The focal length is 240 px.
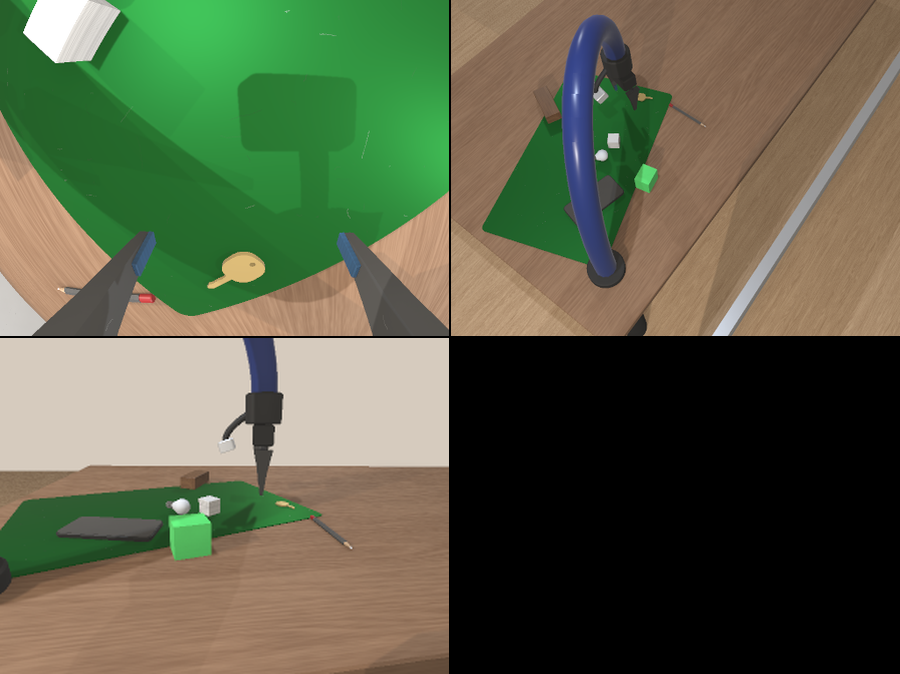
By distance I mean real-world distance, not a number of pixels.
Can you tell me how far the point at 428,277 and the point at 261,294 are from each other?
6.80 inches

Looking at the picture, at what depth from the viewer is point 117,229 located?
0.488ft

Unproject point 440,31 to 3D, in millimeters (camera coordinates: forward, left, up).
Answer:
(78, -118, 74)

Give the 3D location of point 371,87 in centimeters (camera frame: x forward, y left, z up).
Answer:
(9.8, -7.2, 3.9)

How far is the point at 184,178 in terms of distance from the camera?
127 mm

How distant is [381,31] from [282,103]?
0.064 meters

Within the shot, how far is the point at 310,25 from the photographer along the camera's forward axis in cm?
9.0

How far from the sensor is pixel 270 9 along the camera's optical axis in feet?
0.292

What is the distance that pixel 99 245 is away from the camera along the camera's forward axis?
0.159m

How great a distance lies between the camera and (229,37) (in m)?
0.096

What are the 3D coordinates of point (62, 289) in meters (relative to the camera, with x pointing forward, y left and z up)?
(0.196, 0.175, -0.132)

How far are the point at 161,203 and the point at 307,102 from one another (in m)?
0.097

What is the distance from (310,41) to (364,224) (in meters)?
0.114

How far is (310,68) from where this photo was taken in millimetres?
99

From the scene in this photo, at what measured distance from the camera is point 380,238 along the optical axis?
137 mm

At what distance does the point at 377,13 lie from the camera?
8.2 cm
